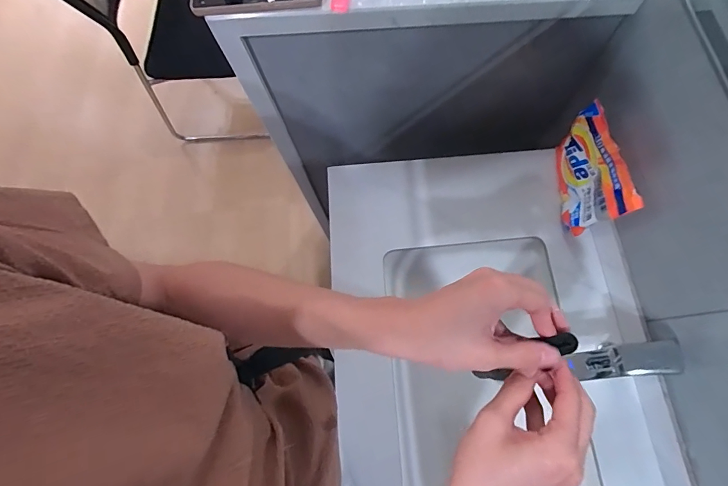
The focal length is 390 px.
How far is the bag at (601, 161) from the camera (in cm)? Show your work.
Edge pixels: (580, 111), (626, 215)
True size ≈ 19.5 cm
Apparent size = √((626 − 580)² + (215 − 111)²) = 114 px
Distance from the camera = focal length × true size / apparent size = 390 × 19.5 / 114 = 66.7 cm
